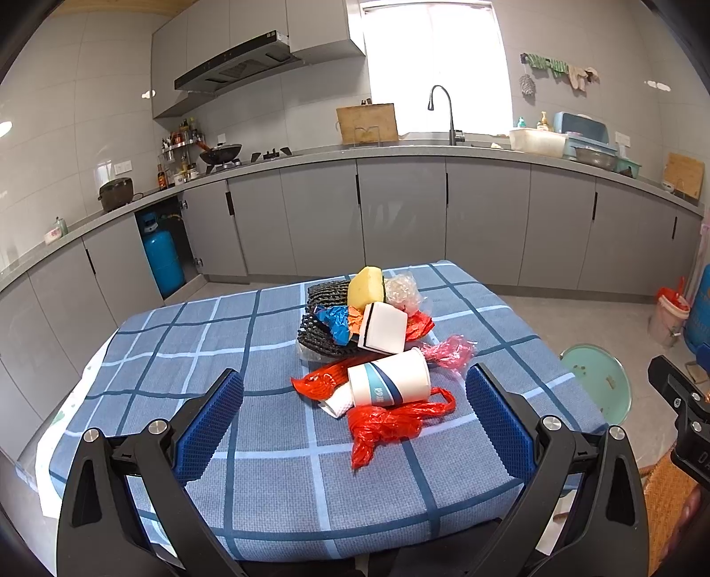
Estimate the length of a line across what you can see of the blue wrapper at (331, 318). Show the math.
Physical span: about 4.4 cm
Edge pixels: (330, 306), (334, 341)
Span in pixels = sqrt((334 - 330)^2 + (341 - 306)^2) = 35 px
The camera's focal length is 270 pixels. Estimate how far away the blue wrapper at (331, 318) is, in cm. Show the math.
Distance from the camera = focal length * physical span / span in pixels = 270 * 4.4 / 35 = 33.9 cm
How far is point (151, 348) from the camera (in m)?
0.450
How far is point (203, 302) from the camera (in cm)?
60.8
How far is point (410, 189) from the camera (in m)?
1.224
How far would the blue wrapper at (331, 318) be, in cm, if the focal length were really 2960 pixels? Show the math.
Distance from the camera = focal length * physical span / span in pixels = 2960 * 4.4 / 35 = 372.1 cm
